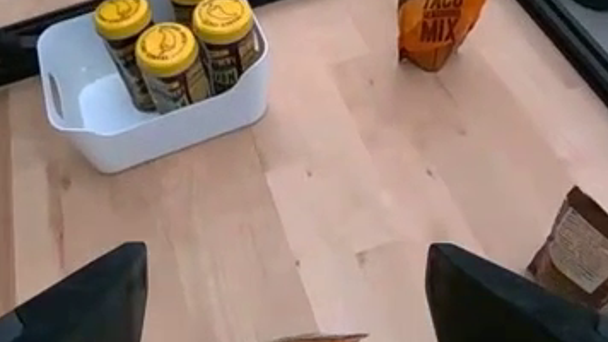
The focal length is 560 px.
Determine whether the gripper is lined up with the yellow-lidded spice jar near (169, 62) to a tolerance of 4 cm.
No
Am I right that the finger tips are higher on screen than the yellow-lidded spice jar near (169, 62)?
No
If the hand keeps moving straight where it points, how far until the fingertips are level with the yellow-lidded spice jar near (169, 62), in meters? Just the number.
0.341
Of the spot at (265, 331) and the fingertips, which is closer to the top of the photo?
The fingertips
